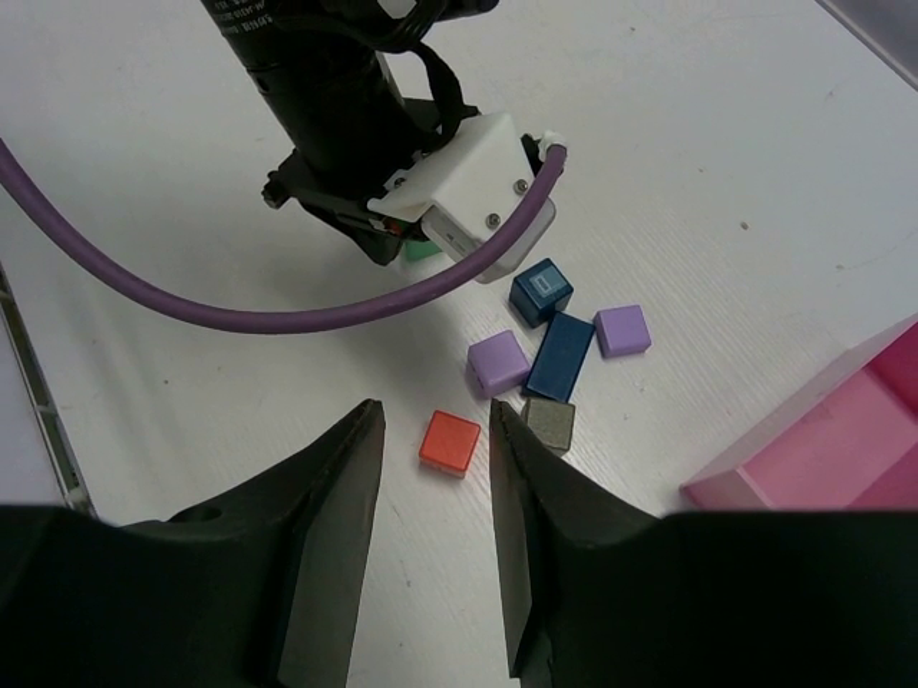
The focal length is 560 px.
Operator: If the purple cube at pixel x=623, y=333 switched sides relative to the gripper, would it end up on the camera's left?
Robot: Yes.
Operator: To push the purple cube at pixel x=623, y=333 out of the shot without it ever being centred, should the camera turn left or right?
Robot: Left.
